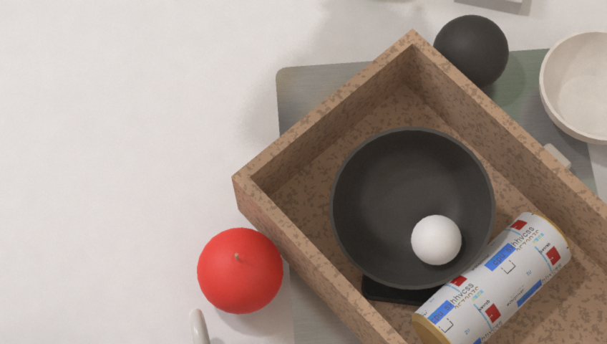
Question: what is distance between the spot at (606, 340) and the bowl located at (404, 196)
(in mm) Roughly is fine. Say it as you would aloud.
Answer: one hundred ninety-nine millimetres

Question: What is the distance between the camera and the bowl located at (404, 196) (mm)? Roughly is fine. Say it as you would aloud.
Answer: seven hundred seventy-two millimetres

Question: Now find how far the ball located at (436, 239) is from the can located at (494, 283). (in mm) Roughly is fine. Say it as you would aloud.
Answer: fifty-six millimetres

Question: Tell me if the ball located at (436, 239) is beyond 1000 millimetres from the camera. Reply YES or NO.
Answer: NO

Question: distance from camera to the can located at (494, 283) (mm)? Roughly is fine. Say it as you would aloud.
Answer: seven hundred fifteen millimetres

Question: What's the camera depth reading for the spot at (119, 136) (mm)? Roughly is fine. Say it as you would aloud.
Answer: eight hundred thirty millimetres

